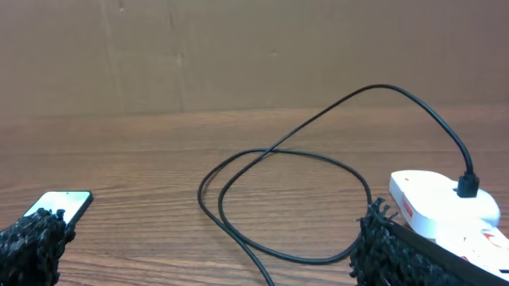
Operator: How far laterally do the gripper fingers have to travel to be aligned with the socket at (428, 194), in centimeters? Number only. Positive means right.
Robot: +19.8
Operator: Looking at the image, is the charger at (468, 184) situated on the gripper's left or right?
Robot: right
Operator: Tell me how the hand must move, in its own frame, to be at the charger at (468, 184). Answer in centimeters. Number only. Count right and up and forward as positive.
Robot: (+22.3, -9.5, +14.7)
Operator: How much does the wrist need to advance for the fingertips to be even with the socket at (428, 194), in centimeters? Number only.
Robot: 15.5
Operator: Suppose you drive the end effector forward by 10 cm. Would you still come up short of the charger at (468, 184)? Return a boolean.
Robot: true
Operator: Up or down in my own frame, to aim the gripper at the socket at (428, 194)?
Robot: down
